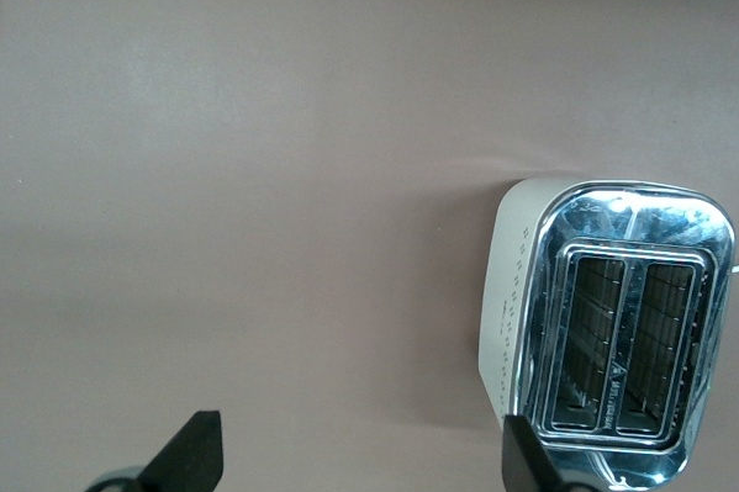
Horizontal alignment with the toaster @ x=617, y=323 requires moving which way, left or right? Right!
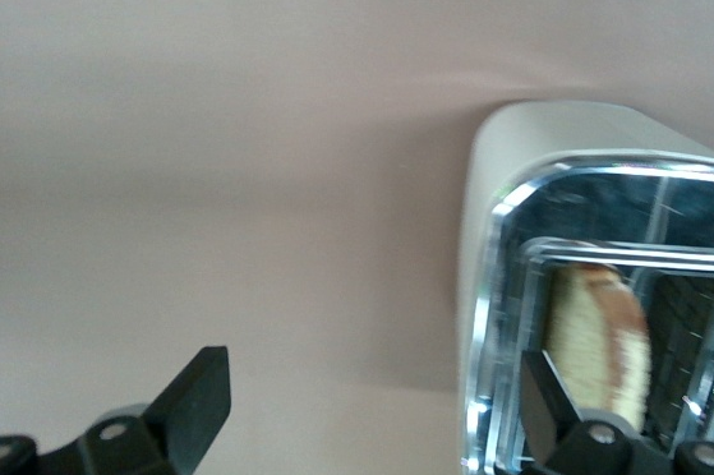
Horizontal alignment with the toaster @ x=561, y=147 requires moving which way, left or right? Right!
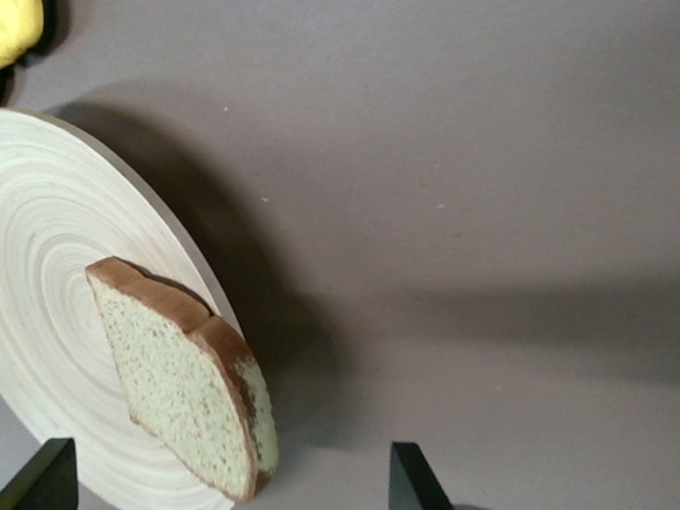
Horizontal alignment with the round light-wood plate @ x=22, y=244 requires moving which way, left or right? Left!
